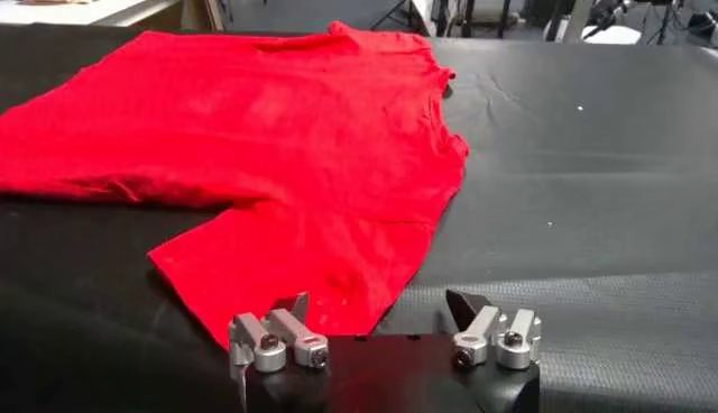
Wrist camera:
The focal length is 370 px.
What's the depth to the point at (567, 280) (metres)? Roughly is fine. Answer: 0.25
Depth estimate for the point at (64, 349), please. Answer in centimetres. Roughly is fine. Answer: 22
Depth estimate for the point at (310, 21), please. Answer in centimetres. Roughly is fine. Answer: 338
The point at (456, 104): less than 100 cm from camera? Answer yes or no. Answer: Yes
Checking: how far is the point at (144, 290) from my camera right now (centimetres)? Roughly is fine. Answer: 25
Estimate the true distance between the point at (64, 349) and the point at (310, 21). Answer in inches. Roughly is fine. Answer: 145
